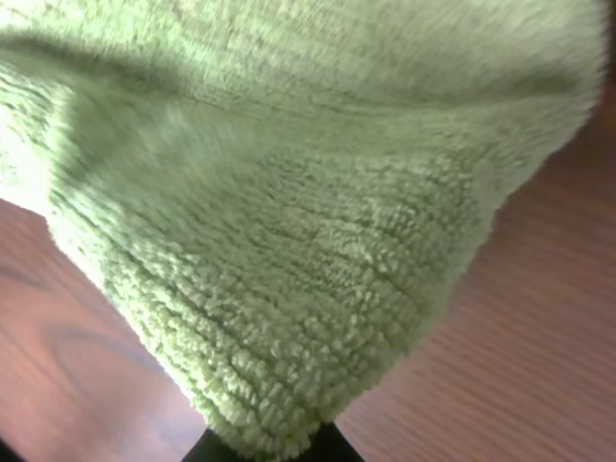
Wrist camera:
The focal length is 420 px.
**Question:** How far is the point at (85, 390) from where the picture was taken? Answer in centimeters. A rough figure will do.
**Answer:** 26 centimeters

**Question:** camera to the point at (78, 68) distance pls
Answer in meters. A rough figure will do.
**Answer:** 0.16 meters

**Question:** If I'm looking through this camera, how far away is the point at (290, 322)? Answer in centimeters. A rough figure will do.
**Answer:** 8 centimeters

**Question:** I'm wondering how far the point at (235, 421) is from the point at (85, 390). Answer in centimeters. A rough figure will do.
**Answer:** 25 centimeters

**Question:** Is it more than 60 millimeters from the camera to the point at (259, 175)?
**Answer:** yes

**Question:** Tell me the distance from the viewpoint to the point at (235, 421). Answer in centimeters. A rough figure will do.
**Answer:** 6 centimeters

